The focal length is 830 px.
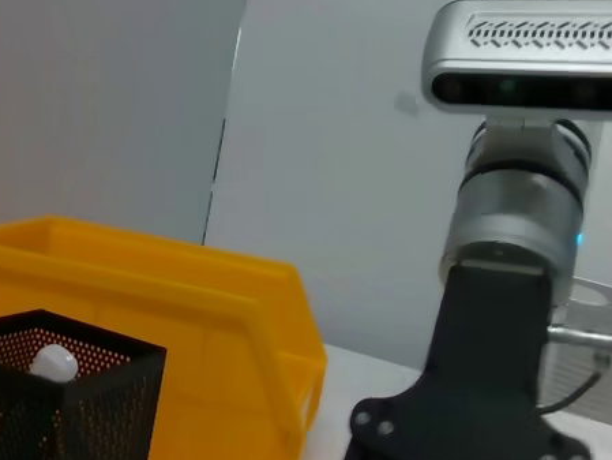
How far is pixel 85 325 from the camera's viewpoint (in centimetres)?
38.4

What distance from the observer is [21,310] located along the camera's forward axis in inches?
18.39

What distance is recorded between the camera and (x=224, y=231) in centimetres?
95.5

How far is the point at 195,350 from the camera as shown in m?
0.456

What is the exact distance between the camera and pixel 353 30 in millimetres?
908

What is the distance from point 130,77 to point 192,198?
0.198m

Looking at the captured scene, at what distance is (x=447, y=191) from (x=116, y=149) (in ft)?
1.188

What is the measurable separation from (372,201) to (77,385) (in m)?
0.639

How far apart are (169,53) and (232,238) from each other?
24.1 centimetres

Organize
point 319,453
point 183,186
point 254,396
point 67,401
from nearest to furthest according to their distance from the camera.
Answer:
point 67,401, point 254,396, point 319,453, point 183,186

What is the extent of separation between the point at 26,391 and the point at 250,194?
64.7 centimetres

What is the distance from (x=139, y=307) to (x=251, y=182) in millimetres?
499

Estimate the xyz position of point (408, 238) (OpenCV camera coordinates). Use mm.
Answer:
(113, 9, 918)

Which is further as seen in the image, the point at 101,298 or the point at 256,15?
the point at 256,15

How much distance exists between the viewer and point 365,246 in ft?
3.043

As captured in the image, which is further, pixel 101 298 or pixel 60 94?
pixel 60 94

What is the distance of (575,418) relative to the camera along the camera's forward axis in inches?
30.91

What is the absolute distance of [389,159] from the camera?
91.4cm

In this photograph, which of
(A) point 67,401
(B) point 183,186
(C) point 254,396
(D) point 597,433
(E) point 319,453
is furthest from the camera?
(B) point 183,186

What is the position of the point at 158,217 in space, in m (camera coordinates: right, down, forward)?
(-0.151, -0.013, 0.851)

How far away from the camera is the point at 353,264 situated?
36.68 inches

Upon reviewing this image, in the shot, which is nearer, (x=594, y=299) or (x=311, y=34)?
(x=311, y=34)

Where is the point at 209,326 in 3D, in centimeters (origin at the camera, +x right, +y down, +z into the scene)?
(-5.2, 5.2, 45.2)
